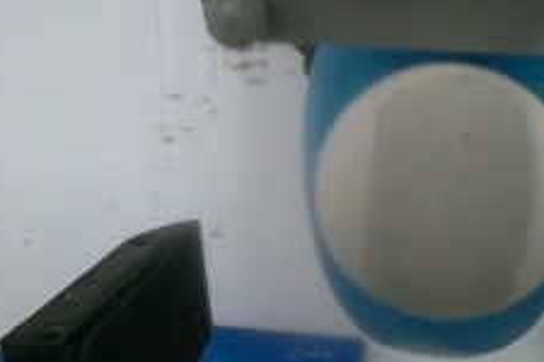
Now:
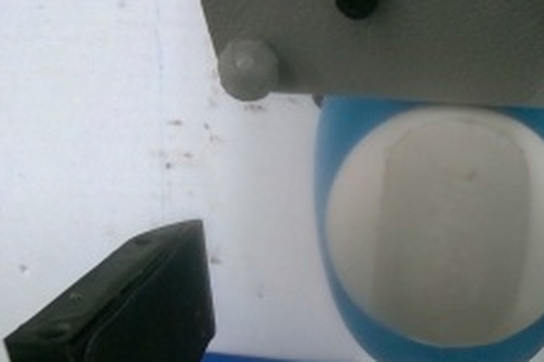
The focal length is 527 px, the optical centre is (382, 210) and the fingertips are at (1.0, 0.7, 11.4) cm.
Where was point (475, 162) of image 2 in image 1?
[470, 122]
